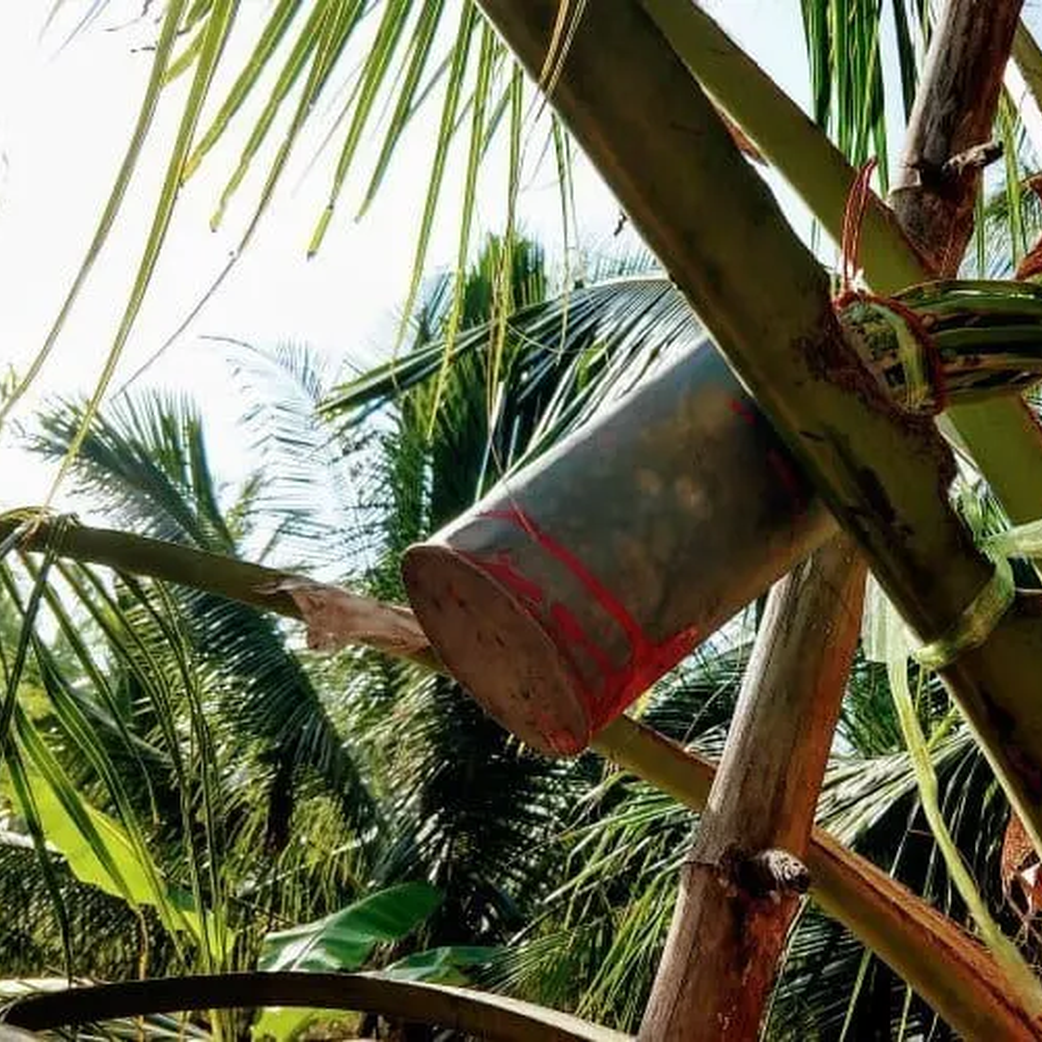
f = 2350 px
The distance of pixel (1028,704) from the rope tie at pixel (887,314) is about 0.26 meters.
The distance of pixel (723,490) from pixel (436,561) is about 0.18 meters.
The rope tie at pixel (887,314) lies at roughly 1.46 meters from the camera.
From where the picture was taken, pixel (436,561) is about 1.40 meters away.
The picture puts pixel (723,490) at a depth of 1.43 meters.
Measured from the camera, the closer of pixel (1028,704) and pixel (989,434) is pixel (1028,704).
